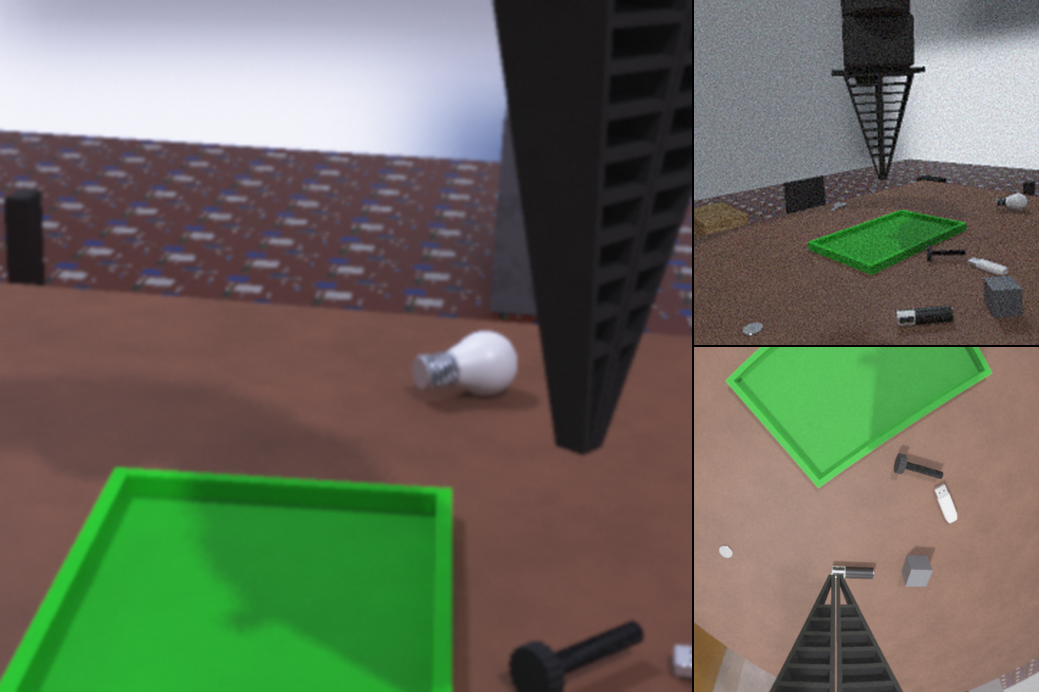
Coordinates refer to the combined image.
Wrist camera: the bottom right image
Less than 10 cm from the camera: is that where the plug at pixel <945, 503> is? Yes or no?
No.
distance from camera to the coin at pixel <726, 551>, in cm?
The camera is 27.5 cm from the coin at pixel <726, 551>.
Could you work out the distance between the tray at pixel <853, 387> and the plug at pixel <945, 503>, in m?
About 0.150 m apart.
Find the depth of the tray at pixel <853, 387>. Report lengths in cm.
Roughly 19.9 cm.
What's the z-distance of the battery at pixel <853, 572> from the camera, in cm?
It's 29.2 cm away.
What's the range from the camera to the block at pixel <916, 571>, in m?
About 0.280 m.
